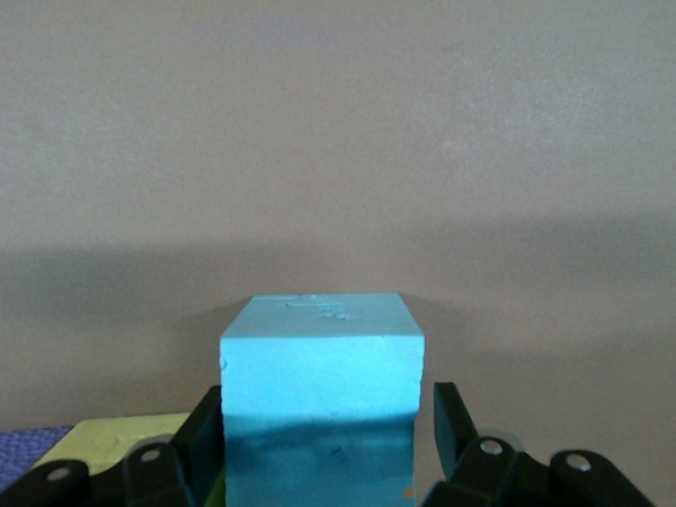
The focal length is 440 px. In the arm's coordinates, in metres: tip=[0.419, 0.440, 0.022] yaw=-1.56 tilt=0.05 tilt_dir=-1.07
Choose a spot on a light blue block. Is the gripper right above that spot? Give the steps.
Light blue block: at (321, 371)
Spot straight below the gripper: (334, 397)
Gap right in the picture ≈ -0.002 m
Gap up in the picture ≈ 0.024 m
Picture right, in the arm's axes = (cos(yaw), sin(yaw)) = (cos(-1.56), sin(-1.56)) = (0.011, -1.000)
Picture up, in the arm's axes = (-sin(yaw), cos(yaw)) = (1.000, 0.011)
Move = gap right · picture right + gap up · picture up = -0.002 · (0.011, -1.000) + 0.024 · (1.000, 0.011) = (0.024, 0.002) m
New position = tip + move = (0.419, 0.440) + (0.024, 0.002) = (0.443, 0.442) m
Distance to move = √(0.024² + 0.002²) = 0.024 m
Lined up (within 0.02 m)? 0.024 ≥ 0.02, so no
